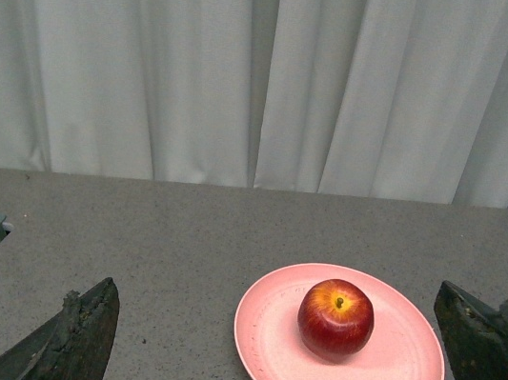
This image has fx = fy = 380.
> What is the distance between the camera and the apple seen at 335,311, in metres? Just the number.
0.386
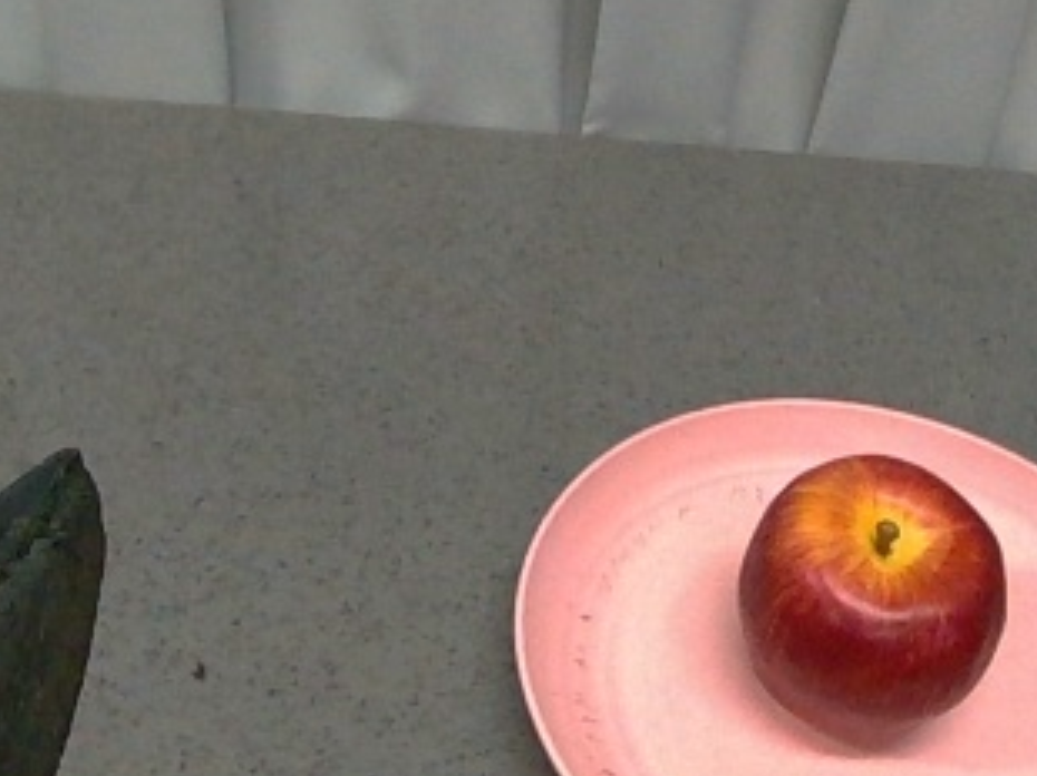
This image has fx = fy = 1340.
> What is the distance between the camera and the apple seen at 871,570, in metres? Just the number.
0.387
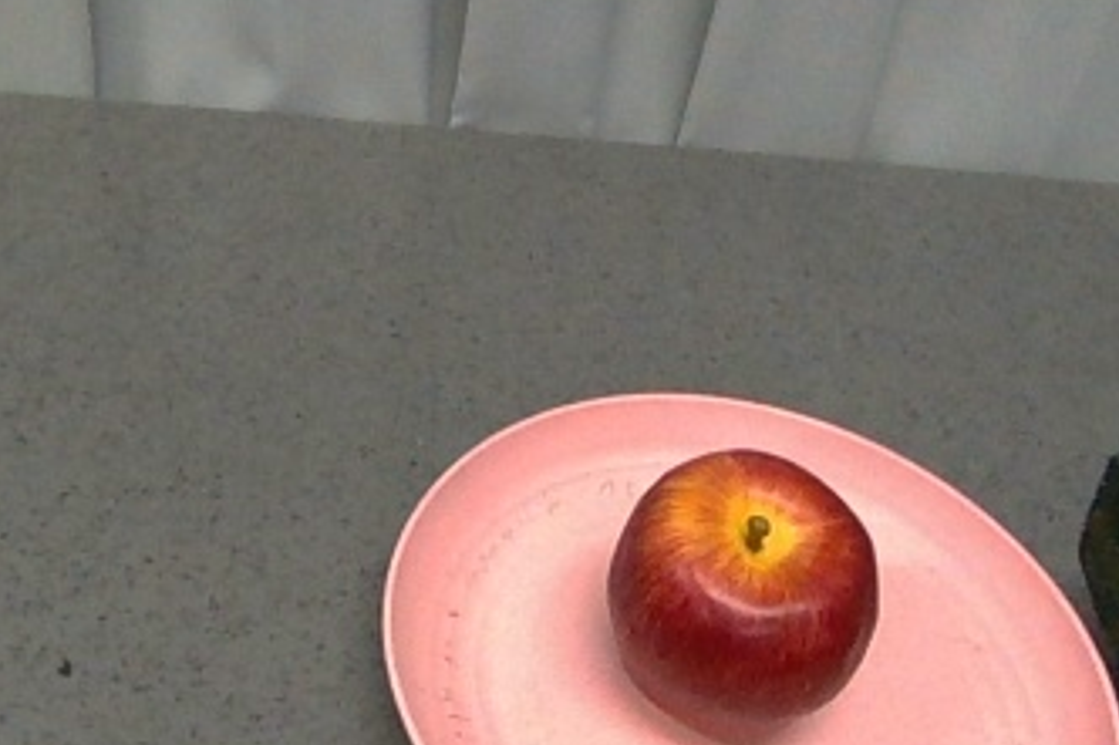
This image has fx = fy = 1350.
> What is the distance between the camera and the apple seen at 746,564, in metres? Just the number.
0.387
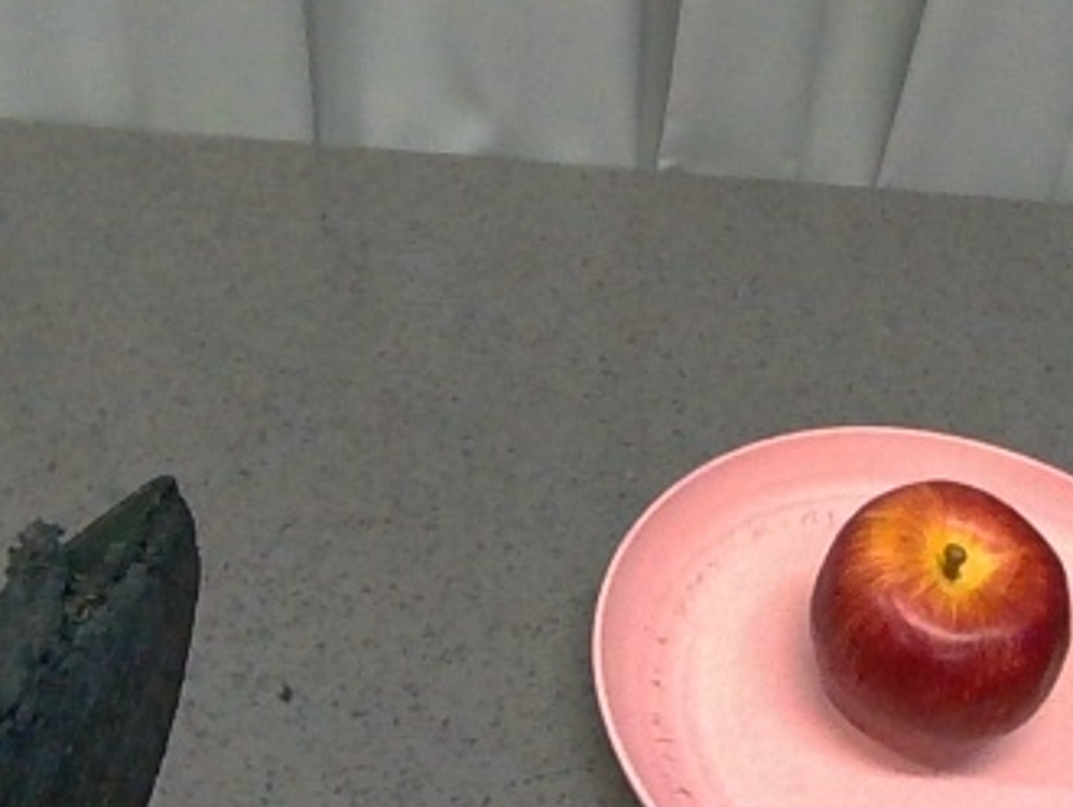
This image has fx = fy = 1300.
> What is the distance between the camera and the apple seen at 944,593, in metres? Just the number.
0.387
